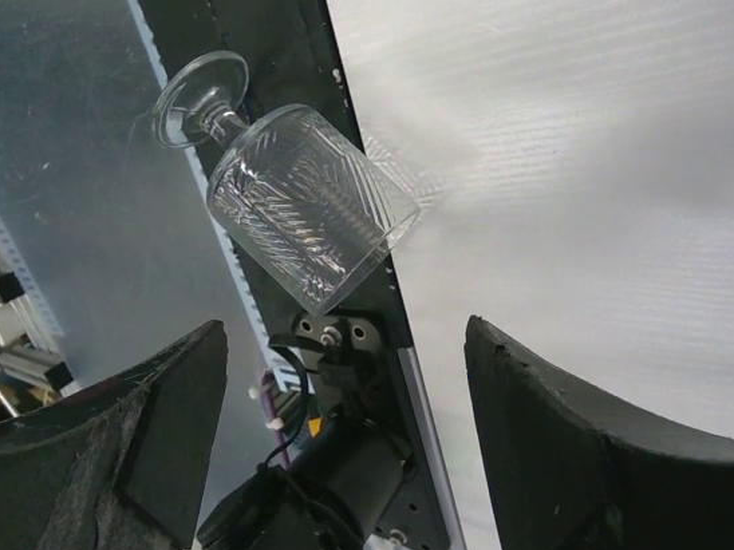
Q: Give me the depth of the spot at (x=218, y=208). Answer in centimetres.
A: 22.6 centimetres
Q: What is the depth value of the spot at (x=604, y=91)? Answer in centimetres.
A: 18.2 centimetres
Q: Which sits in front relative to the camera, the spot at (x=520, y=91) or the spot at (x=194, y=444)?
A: the spot at (x=194, y=444)
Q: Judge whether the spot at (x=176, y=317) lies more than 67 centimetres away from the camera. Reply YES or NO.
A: NO
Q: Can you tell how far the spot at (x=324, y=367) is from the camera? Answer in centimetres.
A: 33.9 centimetres
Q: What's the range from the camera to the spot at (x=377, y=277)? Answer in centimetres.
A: 28.4 centimetres
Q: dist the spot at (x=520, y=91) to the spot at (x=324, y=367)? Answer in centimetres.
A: 20.9 centimetres
